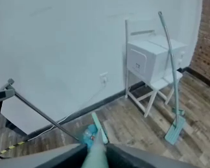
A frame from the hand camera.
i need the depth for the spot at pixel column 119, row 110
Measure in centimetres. 109.0 cm
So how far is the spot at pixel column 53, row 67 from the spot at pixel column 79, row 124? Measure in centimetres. 66.1 cm
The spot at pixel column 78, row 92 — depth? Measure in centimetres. 90.2 cm
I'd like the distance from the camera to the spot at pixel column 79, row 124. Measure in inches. 38.9 in
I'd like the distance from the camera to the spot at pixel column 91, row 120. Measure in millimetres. 1022 mm
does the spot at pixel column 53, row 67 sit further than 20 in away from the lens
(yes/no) yes
